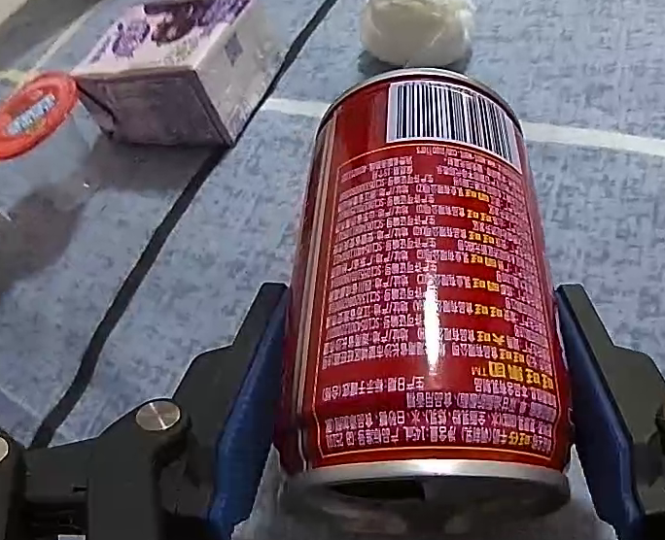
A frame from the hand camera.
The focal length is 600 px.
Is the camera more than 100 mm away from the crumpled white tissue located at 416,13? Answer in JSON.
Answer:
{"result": true}
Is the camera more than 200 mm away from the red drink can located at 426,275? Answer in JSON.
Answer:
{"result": false}
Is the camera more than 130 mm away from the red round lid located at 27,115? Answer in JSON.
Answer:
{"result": true}
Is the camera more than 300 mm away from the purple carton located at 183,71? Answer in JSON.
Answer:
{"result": false}
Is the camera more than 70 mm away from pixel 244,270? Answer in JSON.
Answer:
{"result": true}
